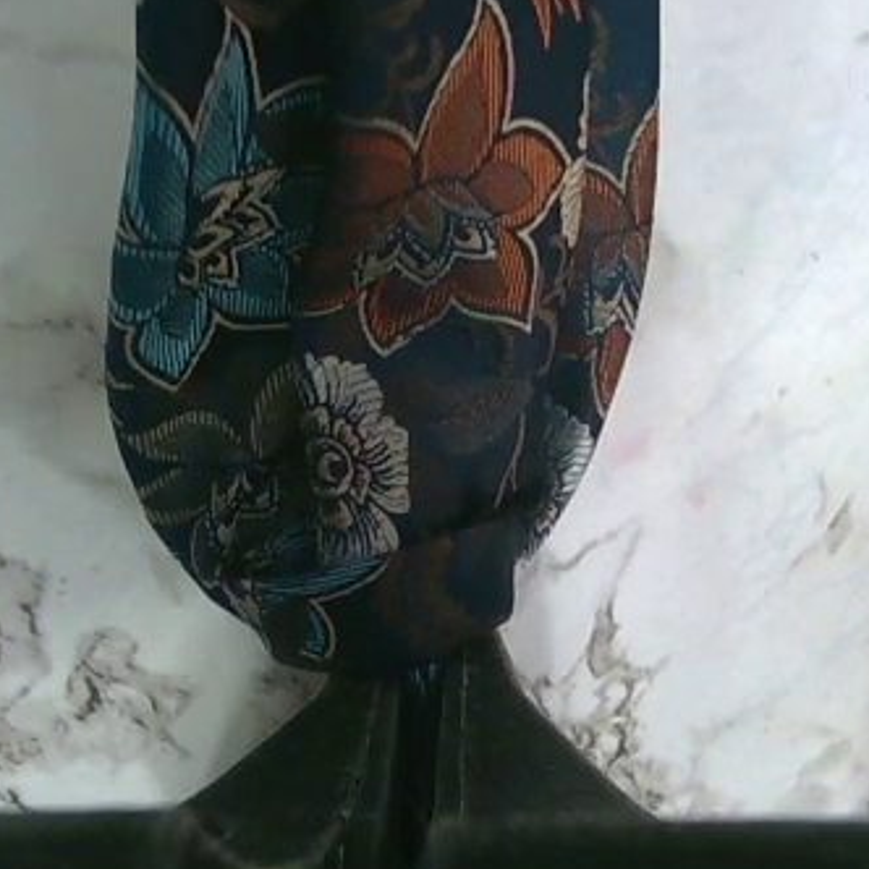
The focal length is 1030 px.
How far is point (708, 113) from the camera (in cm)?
13.5
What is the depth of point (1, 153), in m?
0.110
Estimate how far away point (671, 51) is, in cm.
12.7
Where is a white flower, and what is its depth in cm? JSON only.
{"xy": [352, 441], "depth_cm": 10.7}
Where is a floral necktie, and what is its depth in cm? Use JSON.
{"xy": [386, 223], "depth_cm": 10.2}
